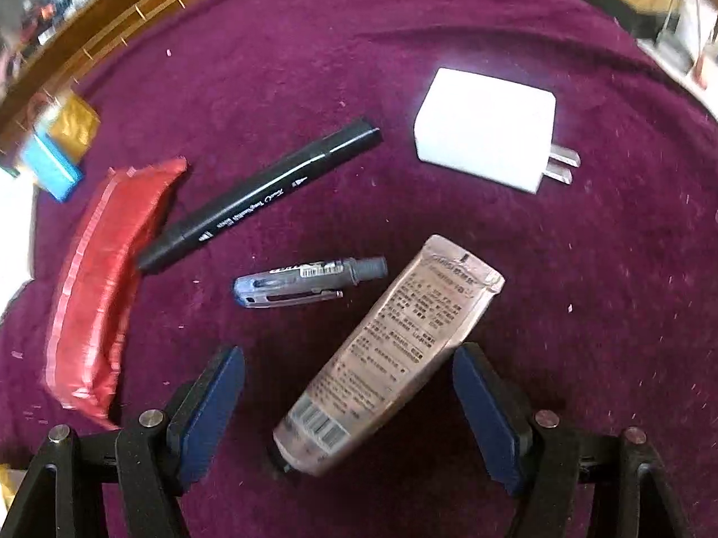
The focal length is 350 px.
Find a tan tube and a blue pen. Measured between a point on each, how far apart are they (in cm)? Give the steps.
Tan tube: at (387, 357), depth ≈ 11.2 cm
Blue pen: at (308, 281), depth ≈ 14.5 cm
Difference across the image ≈ 3.8 cm
Depth difference = 14.5 − 11.2 = 3.3 cm
Straight-line distance = √(difference across the image² + depth difference²) = √(3.8² + 3.3²) = 5.0 cm
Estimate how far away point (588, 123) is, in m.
0.143
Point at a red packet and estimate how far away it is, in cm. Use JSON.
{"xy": [107, 284], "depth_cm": 15.9}
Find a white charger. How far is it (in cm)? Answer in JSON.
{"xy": [488, 139], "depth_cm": 13.0}
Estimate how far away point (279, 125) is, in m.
0.197
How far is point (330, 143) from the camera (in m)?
0.163
